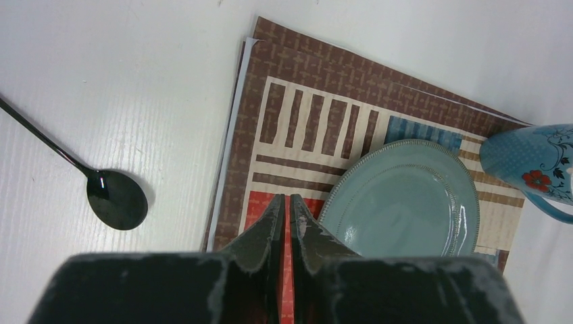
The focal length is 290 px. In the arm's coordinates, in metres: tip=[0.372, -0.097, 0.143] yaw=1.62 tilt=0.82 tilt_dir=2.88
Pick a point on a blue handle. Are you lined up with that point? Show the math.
Blue handle: pixel (554, 214)
Spot straight below the gripper: (244, 167)
Gap right in the picture ≈ 0.351 m
Gap up in the picture ≈ -0.064 m
Picture right, in the arm's axes = (cos(yaw), sin(yaw)) = (cos(1.62), sin(1.62)) = (-0.049, 0.999)
Picture up, in the arm's axes = (-sin(yaw), cos(yaw)) = (-0.999, -0.049)
Move = gap right × picture right + gap up × picture up = 0.351 × (-0.049, 0.999) + (-0.064) × (-0.999, -0.049) = (0.047, 0.354) m
New position = tip + move = (0.372, -0.097) + (0.047, 0.354) = (0.419, 0.257) m
Length of the move = √(0.047² + 0.354²) = 0.357 m
Lined up (within 0.02 m)? 0.357 ≥ 0.02, so no
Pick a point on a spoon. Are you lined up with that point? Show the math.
Spoon: pixel (116, 196)
Spot straight below the gripper: (244, 167)
Gap right in the picture ≈ -0.104 m
Gap up in the picture ≈ -0.016 m
Picture right, in the arm's axes = (cos(yaw), sin(yaw)) = (cos(1.62), sin(1.62)) = (-0.049, 0.999)
Picture up, in the arm's axes = (-sin(yaw), cos(yaw)) = (-0.999, -0.049)
Move = gap right × picture right + gap up × picture up = -0.104 × (-0.049, 0.999) + (-0.016) × (-0.999, -0.049) = (0.021, -0.103) m
New position = tip + move = (0.372, -0.097) + (0.021, -0.103) = (0.393, -0.200) m
Length of the move = √(0.021² + (-0.103)²) = 0.105 m
Lined up (within 0.02 m)? 0.105 ≥ 0.02, so no
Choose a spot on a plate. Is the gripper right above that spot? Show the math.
Plate: pixel (401, 210)
Spot straight below the gripper: (244, 167)
Gap right in the picture ≈ 0.175 m
Gap up in the picture ≈ -0.057 m
Picture right, in the arm's axes = (cos(yaw), sin(yaw)) = (cos(1.62), sin(1.62)) = (-0.049, 0.999)
Picture up, in the arm's axes = (-sin(yaw), cos(yaw)) = (-0.999, -0.049)
Move = gap right × picture right + gap up × picture up = 0.175 × (-0.049, 0.999) + (-0.057) × (-0.999, -0.049) = (0.048, 0.178) m
New position = tip + move = (0.372, -0.097) + (0.048, 0.178) = (0.420, 0.081) m
Length of the move = √(0.048² + 0.178²) = 0.184 m
Lined up (within 0.02 m)? 0.184 ≥ 0.02, so no
